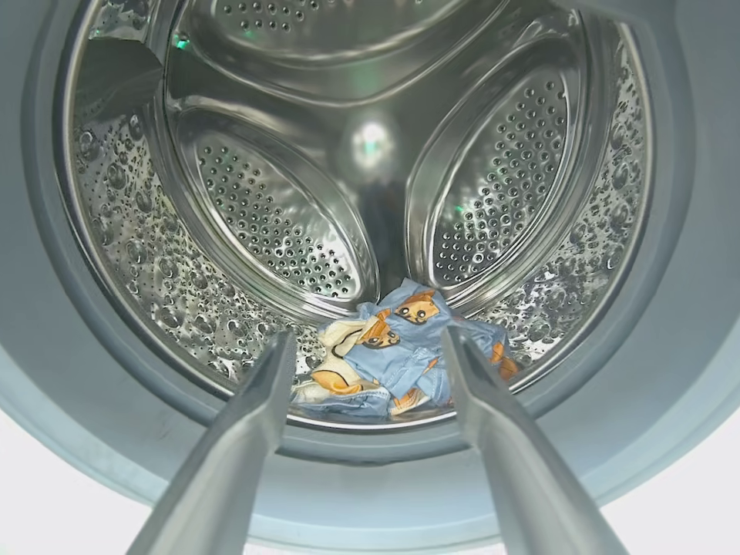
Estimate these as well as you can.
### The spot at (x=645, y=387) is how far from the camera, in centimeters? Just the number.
17.5

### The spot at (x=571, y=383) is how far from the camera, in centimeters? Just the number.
22.2

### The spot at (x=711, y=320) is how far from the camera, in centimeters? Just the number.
15.0

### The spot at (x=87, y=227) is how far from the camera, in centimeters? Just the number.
21.0

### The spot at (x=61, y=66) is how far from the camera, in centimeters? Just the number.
16.5

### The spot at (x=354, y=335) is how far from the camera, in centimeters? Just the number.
34.1

